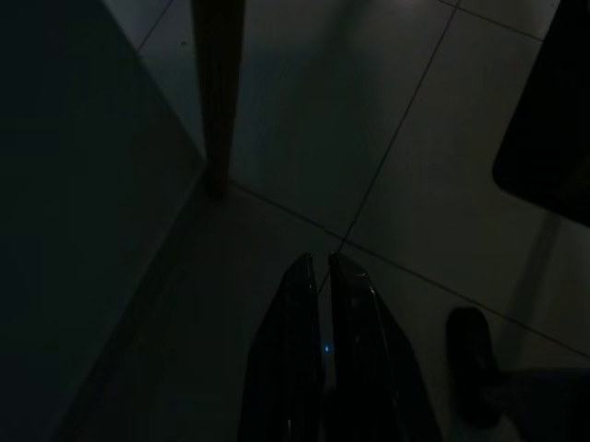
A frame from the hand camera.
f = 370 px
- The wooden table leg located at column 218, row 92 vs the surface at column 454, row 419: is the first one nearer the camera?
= yes
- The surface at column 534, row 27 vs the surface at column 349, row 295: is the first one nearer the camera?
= no
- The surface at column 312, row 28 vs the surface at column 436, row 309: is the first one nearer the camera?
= no
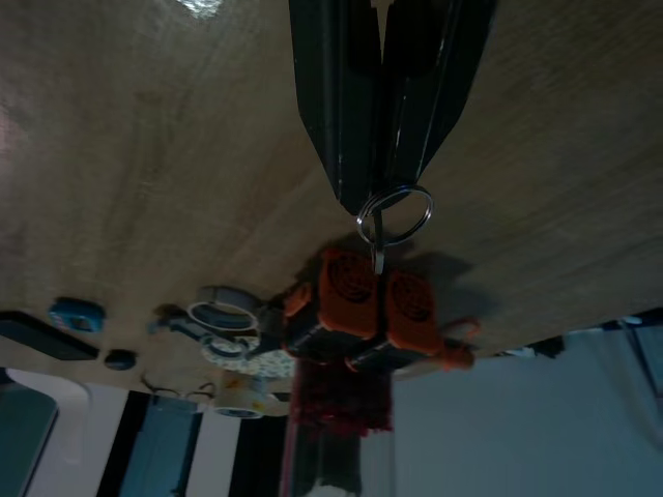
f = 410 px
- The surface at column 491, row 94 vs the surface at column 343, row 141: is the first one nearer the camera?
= no
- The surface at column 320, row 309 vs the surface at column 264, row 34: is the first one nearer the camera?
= no
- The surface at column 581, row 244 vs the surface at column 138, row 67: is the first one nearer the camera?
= no
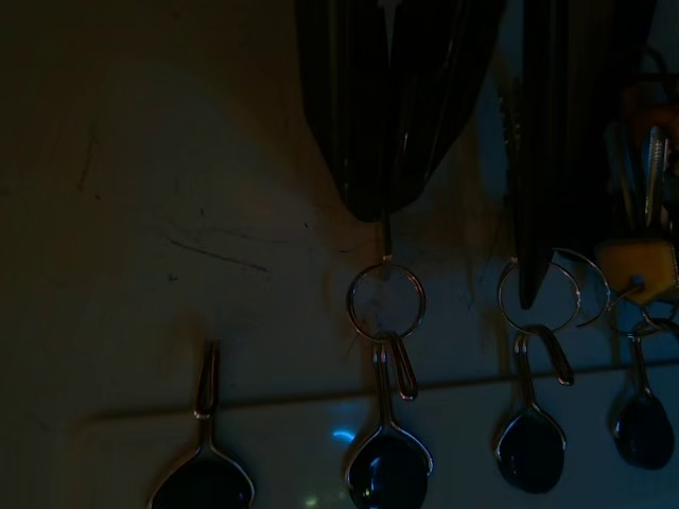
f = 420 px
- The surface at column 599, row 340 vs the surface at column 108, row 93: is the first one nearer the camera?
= no
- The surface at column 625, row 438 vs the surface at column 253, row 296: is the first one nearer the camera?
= no
